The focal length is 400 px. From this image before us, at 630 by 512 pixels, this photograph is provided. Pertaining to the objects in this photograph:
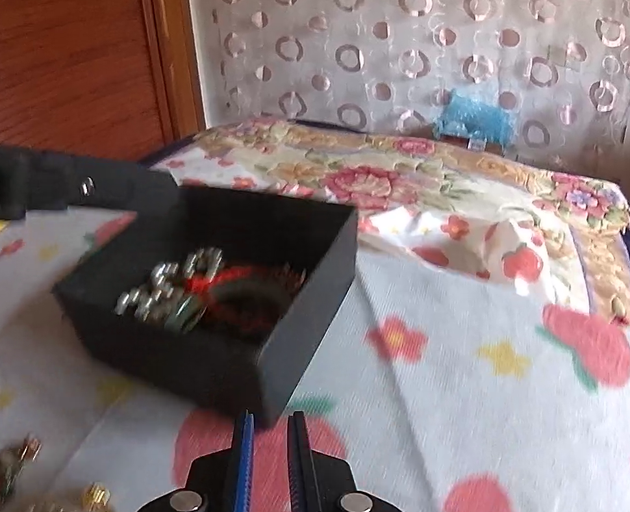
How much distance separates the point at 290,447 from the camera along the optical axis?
95mm

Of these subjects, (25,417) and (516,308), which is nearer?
(25,417)

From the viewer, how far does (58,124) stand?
861 mm

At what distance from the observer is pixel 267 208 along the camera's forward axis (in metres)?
0.249

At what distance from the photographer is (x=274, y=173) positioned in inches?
43.91

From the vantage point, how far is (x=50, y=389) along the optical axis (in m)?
0.186

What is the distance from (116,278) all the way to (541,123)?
196.3 cm

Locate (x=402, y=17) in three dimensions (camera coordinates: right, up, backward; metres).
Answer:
(0.436, 1.147, -1.628)

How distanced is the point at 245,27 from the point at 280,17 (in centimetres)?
21.1

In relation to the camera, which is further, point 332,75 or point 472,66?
point 332,75

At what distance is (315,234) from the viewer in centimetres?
24.0

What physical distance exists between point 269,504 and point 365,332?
0.112m

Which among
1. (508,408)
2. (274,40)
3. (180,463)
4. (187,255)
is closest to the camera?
(180,463)

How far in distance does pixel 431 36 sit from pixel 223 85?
116.9 centimetres

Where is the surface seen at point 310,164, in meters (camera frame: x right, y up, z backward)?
(-0.011, 0.275, -1.174)

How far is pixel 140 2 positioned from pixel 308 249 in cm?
123.4

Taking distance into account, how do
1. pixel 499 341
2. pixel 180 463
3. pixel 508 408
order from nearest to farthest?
1. pixel 180 463
2. pixel 508 408
3. pixel 499 341

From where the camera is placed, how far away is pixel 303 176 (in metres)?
1.098

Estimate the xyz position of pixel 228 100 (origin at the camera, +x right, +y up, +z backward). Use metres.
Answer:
(-0.472, 0.917, -2.164)

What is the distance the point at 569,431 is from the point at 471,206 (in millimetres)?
859

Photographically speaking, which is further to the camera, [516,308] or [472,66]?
[472,66]

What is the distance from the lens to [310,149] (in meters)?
1.264

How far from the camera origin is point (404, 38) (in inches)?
66.26
